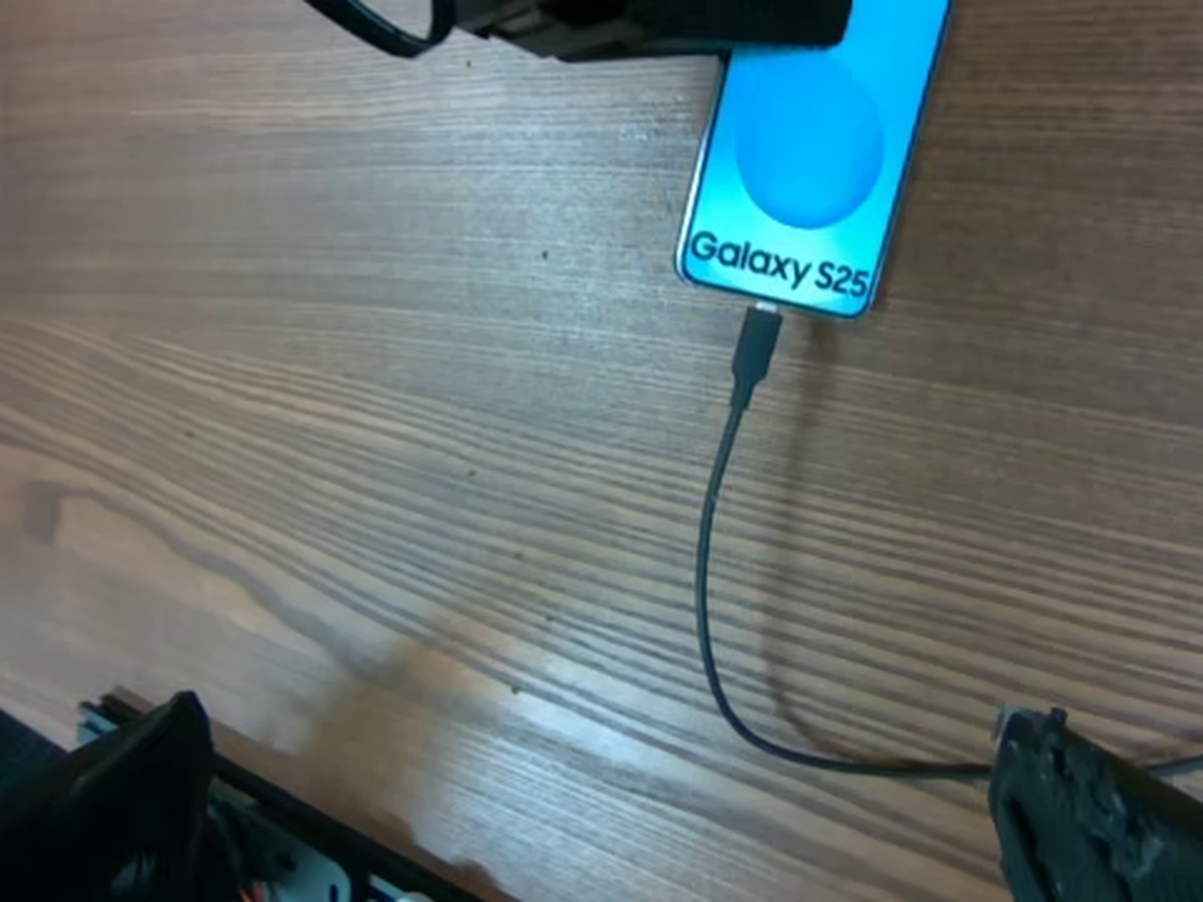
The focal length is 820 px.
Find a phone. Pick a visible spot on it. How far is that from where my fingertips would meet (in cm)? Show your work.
Where the fingertips would meet: at (601, 747), depth ≈ 9.5 cm
Phone: at (820, 108), depth ≈ 26.2 cm
Forward = object depth - fingertip depth = 26.2 - 9.5 = 16.7 cm
Right of the fingertips ≈ 7.0 cm
Down from the fingertips ≈ -14.5 cm
Straight-line distance = √(forward² + right² + down²) = √(16.7² + 7.0² + (-14.5)²) = 23.2 cm
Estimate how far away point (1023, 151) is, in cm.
25.5
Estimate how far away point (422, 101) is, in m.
0.368
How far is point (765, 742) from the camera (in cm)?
30.8
